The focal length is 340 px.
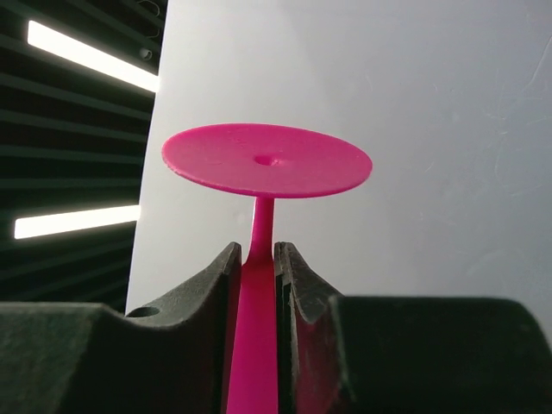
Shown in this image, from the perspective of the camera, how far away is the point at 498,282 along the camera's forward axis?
500 millimetres

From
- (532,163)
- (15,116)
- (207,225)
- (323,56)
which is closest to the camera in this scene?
(532,163)

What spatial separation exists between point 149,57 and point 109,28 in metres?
0.33

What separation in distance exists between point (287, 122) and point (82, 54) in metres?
1.50

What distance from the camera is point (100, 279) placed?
2.05m

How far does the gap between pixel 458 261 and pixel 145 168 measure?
580 mm

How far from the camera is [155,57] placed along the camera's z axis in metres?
2.13

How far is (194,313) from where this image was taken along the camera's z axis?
70 millimetres

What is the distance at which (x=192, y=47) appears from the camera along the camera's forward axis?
603 millimetres

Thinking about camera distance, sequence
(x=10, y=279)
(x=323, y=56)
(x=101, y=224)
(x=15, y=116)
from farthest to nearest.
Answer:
1. (x=101, y=224)
2. (x=10, y=279)
3. (x=15, y=116)
4. (x=323, y=56)

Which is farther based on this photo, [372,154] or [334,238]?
[334,238]

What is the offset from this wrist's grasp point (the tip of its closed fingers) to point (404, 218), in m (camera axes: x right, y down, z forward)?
(0.208, -0.004, 0.383)

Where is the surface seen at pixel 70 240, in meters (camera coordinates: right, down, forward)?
(-1.094, 0.159, 1.782)

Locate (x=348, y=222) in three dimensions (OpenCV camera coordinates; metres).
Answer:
(0.118, 0.019, 0.560)

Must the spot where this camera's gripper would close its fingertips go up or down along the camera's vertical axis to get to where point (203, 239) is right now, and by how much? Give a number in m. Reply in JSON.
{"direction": "down", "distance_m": 0.039}

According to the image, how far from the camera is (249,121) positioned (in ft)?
1.94

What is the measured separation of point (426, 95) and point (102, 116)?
5.587ft

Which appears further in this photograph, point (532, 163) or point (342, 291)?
point (342, 291)

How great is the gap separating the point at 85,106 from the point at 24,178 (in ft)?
1.48

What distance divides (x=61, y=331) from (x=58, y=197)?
74.26 inches

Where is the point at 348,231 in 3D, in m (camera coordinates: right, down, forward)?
(0.119, 0.035, 0.562)

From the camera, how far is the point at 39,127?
4.718ft

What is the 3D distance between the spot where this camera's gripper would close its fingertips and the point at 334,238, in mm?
435

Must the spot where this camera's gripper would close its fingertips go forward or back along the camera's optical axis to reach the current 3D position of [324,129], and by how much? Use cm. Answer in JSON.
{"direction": "forward", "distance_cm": 40.4}

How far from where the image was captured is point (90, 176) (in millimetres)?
1745

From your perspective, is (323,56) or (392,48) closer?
(392,48)

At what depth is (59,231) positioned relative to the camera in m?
1.65
